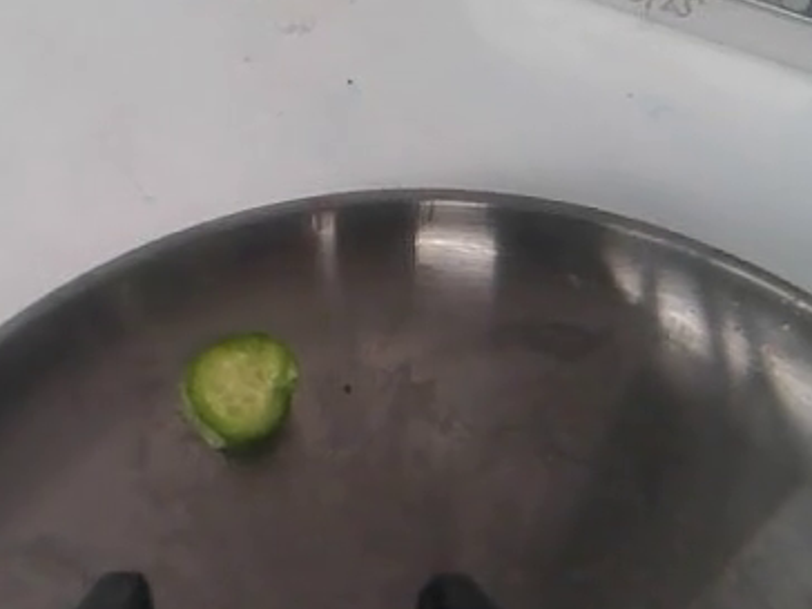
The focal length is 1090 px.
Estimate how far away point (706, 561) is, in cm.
21.1
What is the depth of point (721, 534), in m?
0.213
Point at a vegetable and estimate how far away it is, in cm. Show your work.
Pixel: (239, 382)
Opposite edges: (239, 335), (239, 449)
Size in pixels = 449 − 335 = 114 px
Actual size ≈ 2.3 cm
Distance from the camera = focal length × actual size / size in pixels = 1090 × 2.3 / 114 = 22.0 cm
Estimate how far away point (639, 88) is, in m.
0.256
